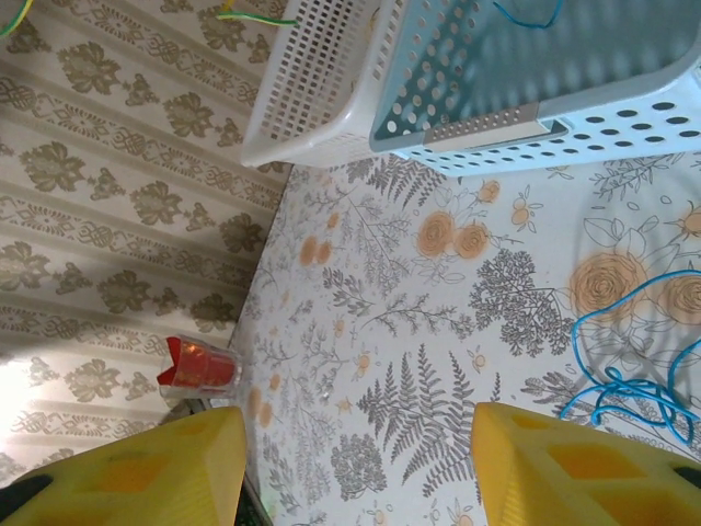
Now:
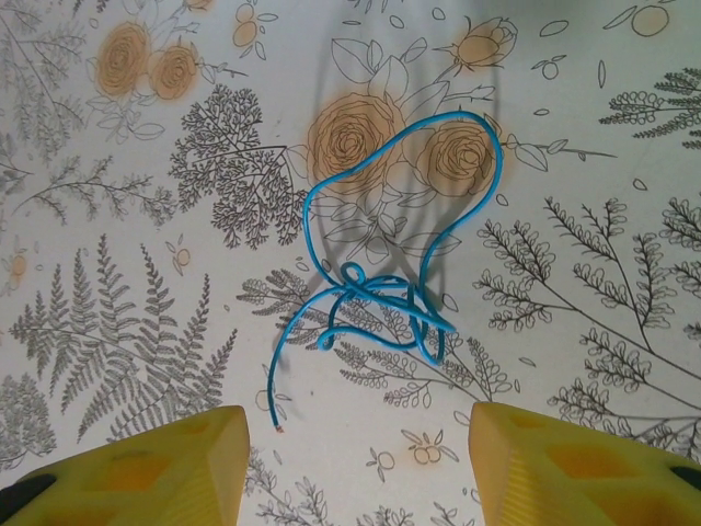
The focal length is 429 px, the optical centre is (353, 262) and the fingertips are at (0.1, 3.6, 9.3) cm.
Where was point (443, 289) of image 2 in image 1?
[689, 392]
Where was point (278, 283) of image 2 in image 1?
[552, 381]
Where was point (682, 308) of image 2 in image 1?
out of view
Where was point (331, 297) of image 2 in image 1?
[594, 393]
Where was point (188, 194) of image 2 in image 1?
[483, 319]
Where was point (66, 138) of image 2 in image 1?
[397, 282]
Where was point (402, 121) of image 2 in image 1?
[643, 271]
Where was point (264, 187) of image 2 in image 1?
[539, 316]
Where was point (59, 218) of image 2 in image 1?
[392, 332]
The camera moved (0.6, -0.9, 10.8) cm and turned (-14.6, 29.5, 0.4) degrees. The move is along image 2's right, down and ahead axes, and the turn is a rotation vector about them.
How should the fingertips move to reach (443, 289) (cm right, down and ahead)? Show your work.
Same point in image 1: (689, 392)
Lens distortion: small, but the point shifts too little to triangulate reliably
Depth by eye ≈ 14.2 cm
Right of the camera = (x − centre x) × depth / focal length = (443 − 353) × 14.2 / 429 = 3.0 cm
Down from the camera = (y − centre y) × depth / focal length = (289 − 262) × 14.2 / 429 = 0.9 cm
From the fingertips = (right, down, depth) − fingertips = (3.0, 0.9, 14.2) − (0.1, 3.6, 9.3) = (2.9, -2.7, 4.9) cm
Between the fingers? no
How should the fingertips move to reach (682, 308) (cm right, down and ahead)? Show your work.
Same point in image 1: out of view, so can't triangulate
Depth by eye ≈ 11.5 cm
Right of the camera ≈ 9.0 cm
Down from the camera ≈ 1.2 cm
From the fingertips = (right, down, depth) − fingertips = (9.0, 1.2, 11.5) − (0.1, 3.6, 9.3) = (8.9, -2.4, 2.2) cm
Between the fingers? no
